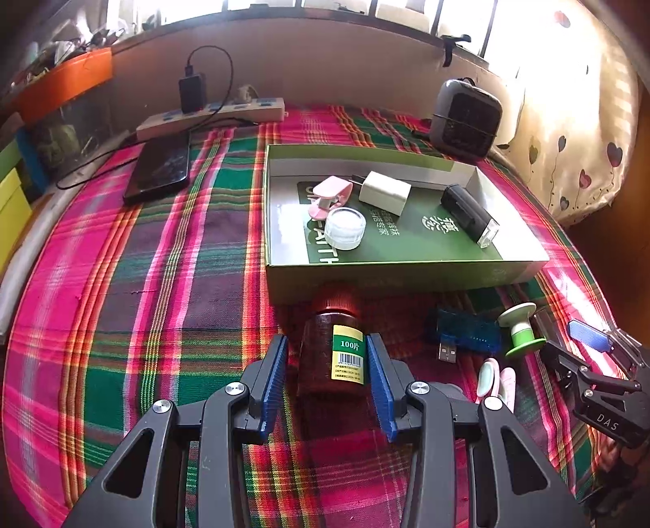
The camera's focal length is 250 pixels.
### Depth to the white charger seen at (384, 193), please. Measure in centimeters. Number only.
19.5

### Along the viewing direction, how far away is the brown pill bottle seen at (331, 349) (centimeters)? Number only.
10.2

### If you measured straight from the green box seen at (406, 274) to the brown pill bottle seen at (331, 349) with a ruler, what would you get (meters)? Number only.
0.062

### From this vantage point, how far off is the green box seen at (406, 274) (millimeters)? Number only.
135

